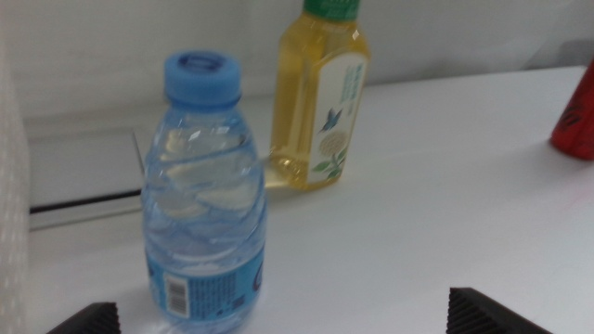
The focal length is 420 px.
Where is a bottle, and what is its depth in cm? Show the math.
Position in the image: (225, 272)
Edge pixels: (142, 192), (264, 192)
Span in pixels = 264 - 142 = 122 px
Real span ≈ 6.3 cm
Depth = focal length * real span / span in pixels = 420 * 6.3 / 122 = 21.7 cm
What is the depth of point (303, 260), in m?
0.30
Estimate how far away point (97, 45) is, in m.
0.37
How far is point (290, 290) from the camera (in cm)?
28.1
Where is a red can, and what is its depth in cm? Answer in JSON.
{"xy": [572, 137], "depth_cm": 45.4}
